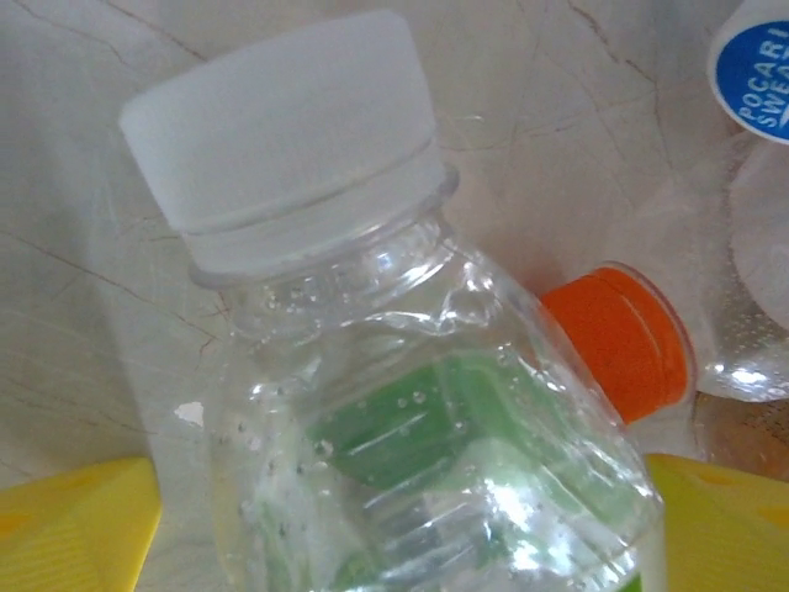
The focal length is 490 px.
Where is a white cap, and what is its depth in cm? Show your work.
Location: (291, 144)
Edges: (158, 202), (428, 93)
Size in the image = √((428 − 158)² + (202 − 93)²) = 291 px
Actual size ≈ 4.9 cm
Depth = focal length × actual size ÷ size in the image = 490 × 4.9 ÷ 291 = 8.3 cm
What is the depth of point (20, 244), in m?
0.070
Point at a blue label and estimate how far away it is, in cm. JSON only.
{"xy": [752, 74], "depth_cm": 8.4}
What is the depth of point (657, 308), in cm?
9.0
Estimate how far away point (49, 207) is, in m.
0.070
